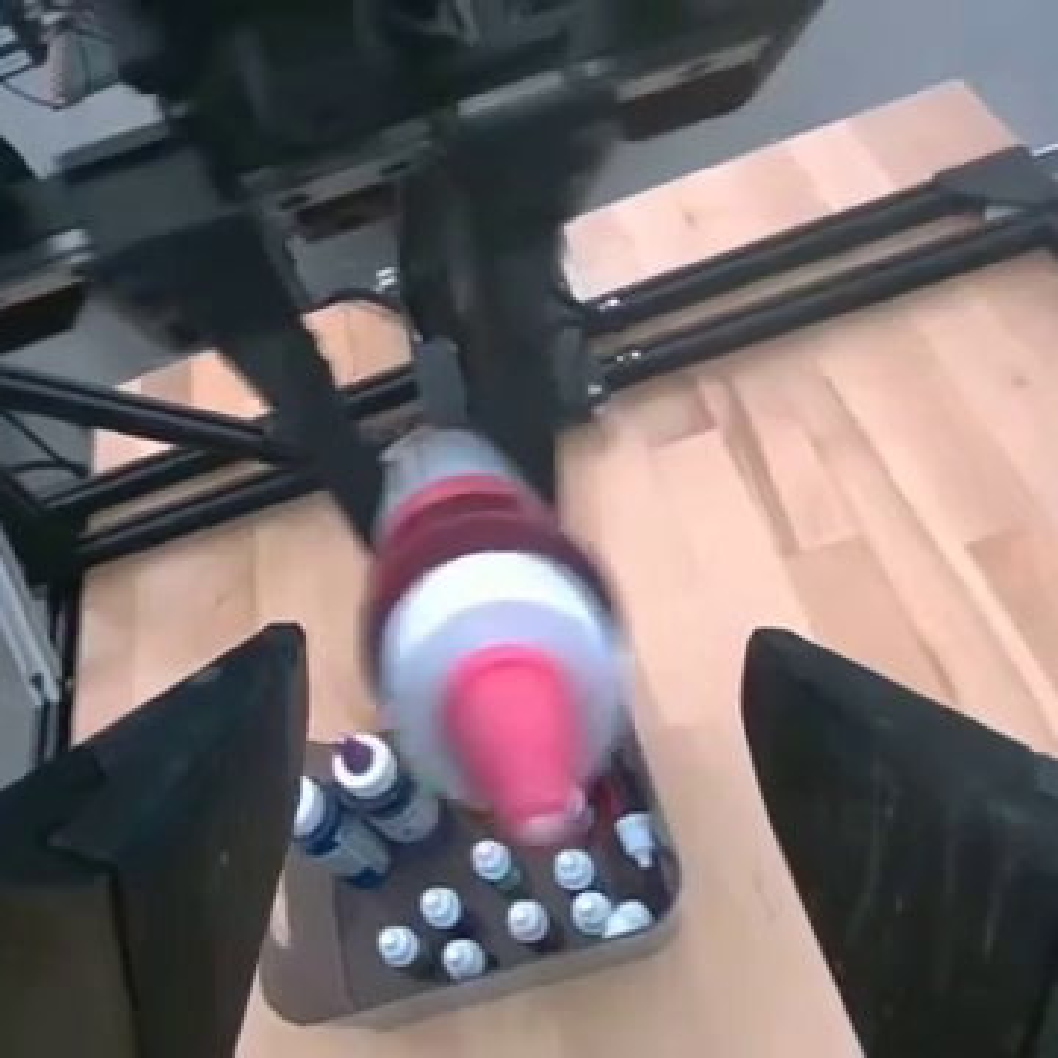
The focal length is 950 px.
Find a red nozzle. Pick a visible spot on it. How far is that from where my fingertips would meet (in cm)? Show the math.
Where the fingertips would meet: pixel (537, 688), depth ≈ 10.9 cm
Red nozzle: pixel (509, 718), depth ≈ 10.0 cm
Forward = object depth - fingertip depth = 10.0 - 10.9 = -0.9 cm
Right of the fingertips ≈ -0.4 cm
Down from the fingertips ≈ 0.2 cm
Straight-line distance = √(forward² + right² + down²) = √((-0.9)² + (-0.4)² + 0.2²) = 1.0 cm
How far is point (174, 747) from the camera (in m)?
0.075
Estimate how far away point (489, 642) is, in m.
0.105
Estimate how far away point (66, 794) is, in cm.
6.7
